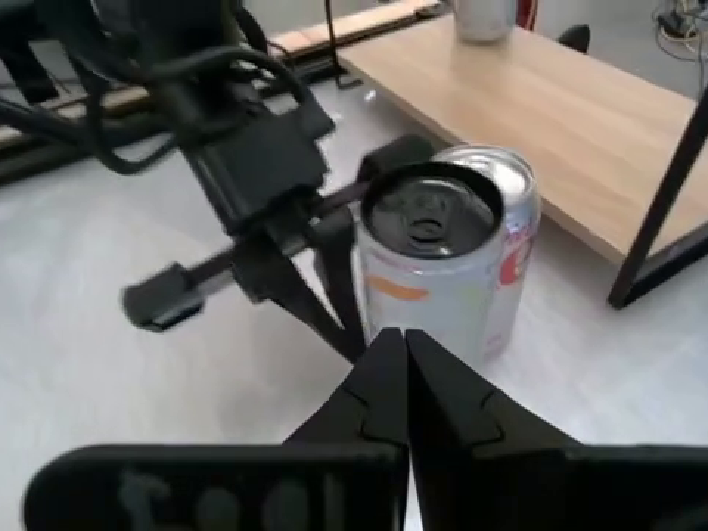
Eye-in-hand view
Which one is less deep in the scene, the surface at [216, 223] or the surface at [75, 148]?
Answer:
The surface at [216, 223].
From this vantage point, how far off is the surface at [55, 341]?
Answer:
Approximately 354 millimeters.
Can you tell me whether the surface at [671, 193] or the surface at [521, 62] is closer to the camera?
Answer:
The surface at [671, 193].
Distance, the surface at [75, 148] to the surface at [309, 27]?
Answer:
Approximately 372 millimeters.
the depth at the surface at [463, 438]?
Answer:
Approximately 62 millimeters.
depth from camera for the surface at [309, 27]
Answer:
Approximately 704 millimeters.
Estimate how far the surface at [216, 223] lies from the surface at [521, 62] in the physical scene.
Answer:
Approximately 344 millimeters.
